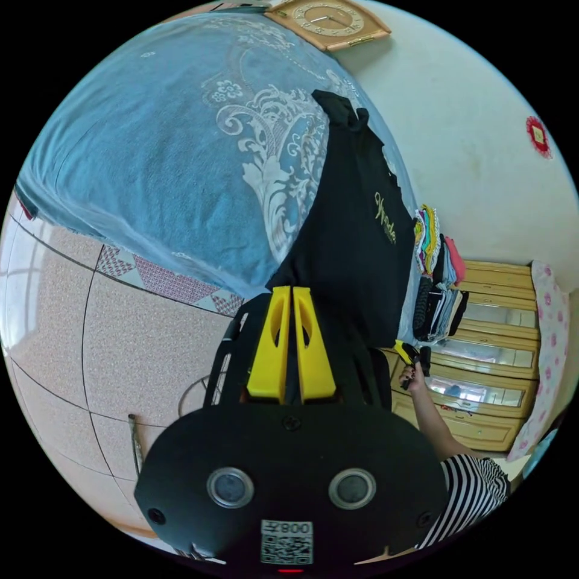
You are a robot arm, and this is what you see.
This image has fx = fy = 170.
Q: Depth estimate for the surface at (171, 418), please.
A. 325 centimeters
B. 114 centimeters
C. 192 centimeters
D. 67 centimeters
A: D.
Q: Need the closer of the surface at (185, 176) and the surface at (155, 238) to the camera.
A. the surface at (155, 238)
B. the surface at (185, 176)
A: B.
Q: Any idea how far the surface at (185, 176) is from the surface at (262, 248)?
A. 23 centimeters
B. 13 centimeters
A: B.
